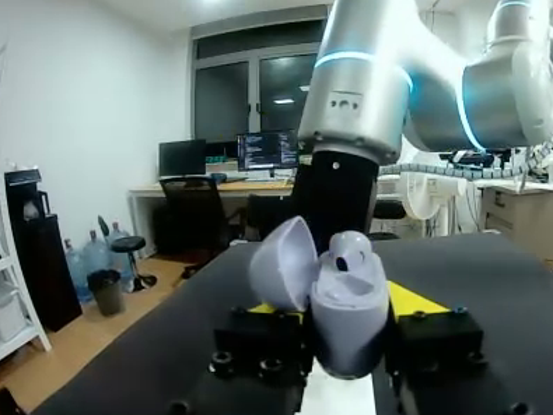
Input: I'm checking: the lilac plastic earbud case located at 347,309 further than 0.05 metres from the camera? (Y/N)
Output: Y
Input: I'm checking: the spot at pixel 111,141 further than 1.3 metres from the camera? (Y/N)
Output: Y
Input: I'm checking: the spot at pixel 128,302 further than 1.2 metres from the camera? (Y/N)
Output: Y
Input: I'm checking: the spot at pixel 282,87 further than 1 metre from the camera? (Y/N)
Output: Y
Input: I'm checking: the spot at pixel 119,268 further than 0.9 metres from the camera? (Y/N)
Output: Y
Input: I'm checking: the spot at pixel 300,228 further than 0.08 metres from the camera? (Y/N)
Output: Y
